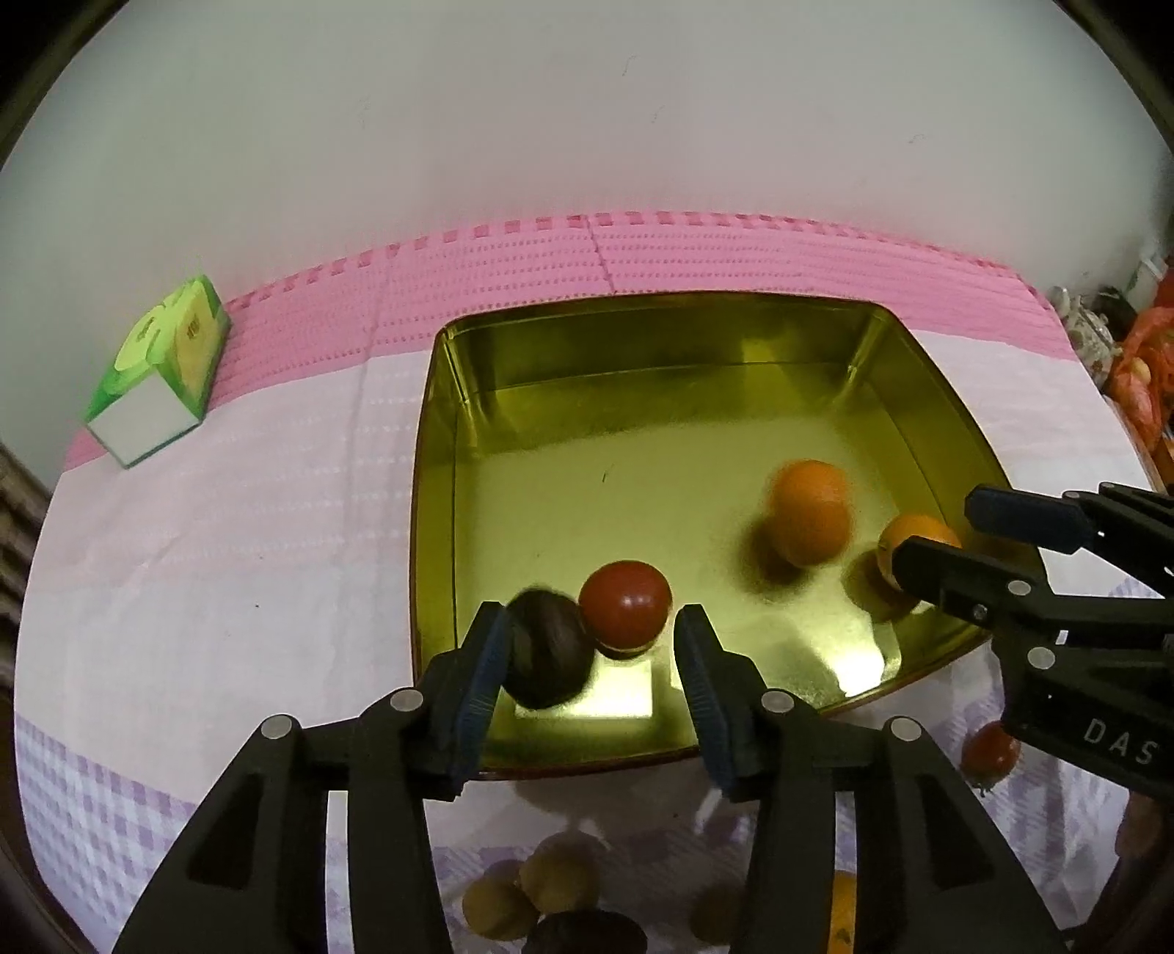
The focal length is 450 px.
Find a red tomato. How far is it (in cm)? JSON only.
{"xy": [625, 601], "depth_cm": 13.9}
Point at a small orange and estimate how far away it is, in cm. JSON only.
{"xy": [808, 521], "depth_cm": 14.3}
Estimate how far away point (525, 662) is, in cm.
12.8
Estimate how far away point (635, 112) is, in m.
0.258
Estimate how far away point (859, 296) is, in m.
0.283
